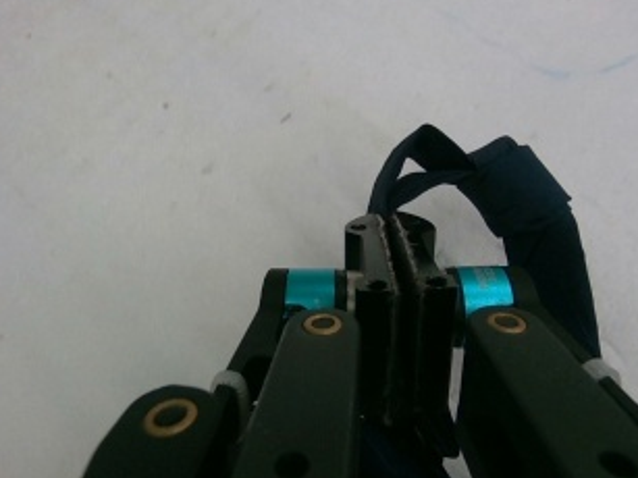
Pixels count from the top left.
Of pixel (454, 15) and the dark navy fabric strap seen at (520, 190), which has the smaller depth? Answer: The dark navy fabric strap seen at (520, 190) sits closer.
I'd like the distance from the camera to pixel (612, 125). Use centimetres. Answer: 14.9 centimetres or so.
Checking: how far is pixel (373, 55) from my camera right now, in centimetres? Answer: 16.5 centimetres.
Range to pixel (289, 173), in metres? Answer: The camera is 0.151 metres from pixel (289, 173).
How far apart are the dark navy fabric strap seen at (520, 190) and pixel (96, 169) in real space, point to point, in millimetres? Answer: ~134 millimetres
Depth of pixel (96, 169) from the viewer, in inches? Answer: Around 6.1 inches.
